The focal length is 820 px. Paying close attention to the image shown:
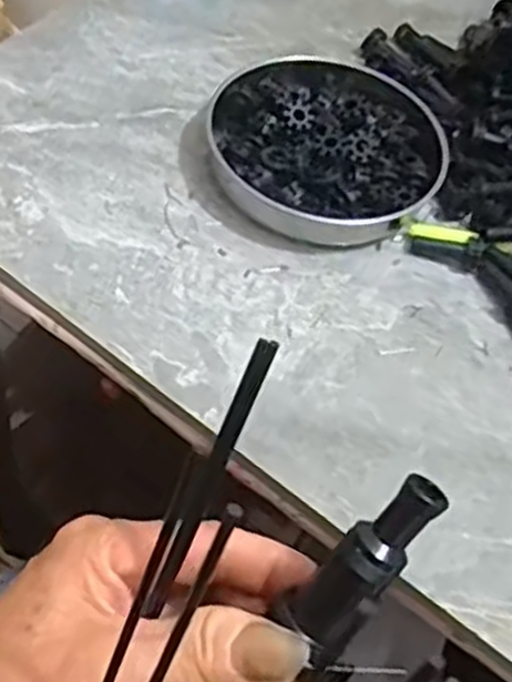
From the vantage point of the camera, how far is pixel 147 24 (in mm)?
583

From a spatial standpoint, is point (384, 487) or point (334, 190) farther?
point (334, 190)

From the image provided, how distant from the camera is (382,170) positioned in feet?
1.65

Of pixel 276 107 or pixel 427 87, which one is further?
pixel 427 87

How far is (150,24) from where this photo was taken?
1.918 ft

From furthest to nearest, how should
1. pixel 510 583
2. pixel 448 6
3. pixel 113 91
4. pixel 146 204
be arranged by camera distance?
pixel 448 6 > pixel 113 91 > pixel 146 204 > pixel 510 583

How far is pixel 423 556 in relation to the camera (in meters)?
0.38

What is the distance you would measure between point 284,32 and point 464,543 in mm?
387

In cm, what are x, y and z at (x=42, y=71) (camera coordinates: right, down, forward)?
(-14.0, -17.6, 53.0)

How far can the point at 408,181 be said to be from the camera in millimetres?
506

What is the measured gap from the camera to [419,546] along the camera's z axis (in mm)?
384

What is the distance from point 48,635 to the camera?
0.761 feet

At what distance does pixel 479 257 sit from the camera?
1.611ft

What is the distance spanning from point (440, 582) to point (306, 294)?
166 millimetres

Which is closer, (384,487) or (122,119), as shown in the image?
(384,487)

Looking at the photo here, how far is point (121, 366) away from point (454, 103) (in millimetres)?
303

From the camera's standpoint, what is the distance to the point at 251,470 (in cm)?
39.8

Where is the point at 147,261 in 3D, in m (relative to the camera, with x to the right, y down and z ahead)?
(-0.060, -0.044, 0.453)

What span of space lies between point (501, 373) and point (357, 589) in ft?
0.79

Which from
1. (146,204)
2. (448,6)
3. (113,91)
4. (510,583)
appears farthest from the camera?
(448,6)

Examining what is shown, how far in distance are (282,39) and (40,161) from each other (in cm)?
21.5

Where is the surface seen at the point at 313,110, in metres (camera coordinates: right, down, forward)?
(0.033, -0.138, 0.505)

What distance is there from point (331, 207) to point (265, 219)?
3.8cm
